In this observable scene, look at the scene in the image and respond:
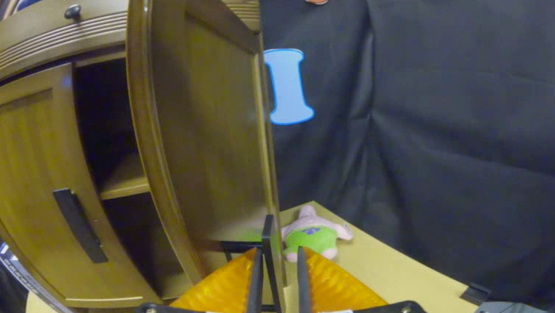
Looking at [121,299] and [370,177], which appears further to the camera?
[370,177]

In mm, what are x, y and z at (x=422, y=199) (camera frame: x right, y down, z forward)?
(609, 207, 838)

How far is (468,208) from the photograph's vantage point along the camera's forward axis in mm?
647

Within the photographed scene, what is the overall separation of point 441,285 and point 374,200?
754mm

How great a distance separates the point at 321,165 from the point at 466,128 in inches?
24.56

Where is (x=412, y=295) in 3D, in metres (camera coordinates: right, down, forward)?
(0.306, 0.360, 0.378)

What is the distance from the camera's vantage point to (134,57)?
82mm

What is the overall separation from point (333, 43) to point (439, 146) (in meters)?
0.638

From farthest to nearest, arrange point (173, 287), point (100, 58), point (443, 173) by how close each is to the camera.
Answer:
point (443, 173) > point (173, 287) > point (100, 58)

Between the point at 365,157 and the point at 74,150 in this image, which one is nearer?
the point at 74,150

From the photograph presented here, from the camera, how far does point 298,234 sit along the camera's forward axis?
600 mm

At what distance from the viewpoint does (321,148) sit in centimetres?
96.9

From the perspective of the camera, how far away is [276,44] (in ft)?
2.503

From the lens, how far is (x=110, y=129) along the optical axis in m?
0.515

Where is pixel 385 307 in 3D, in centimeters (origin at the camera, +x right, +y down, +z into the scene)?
(4.0, 6.4, 6.3)

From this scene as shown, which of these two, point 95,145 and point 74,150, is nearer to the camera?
point 74,150

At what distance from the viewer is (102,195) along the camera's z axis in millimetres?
272

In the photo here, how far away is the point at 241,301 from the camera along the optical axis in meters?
0.082

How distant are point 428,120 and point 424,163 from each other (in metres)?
0.194

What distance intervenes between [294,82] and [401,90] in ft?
1.539

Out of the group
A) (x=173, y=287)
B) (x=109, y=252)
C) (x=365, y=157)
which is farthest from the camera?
(x=365, y=157)

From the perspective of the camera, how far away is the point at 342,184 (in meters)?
1.072

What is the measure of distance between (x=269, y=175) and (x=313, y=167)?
617 mm
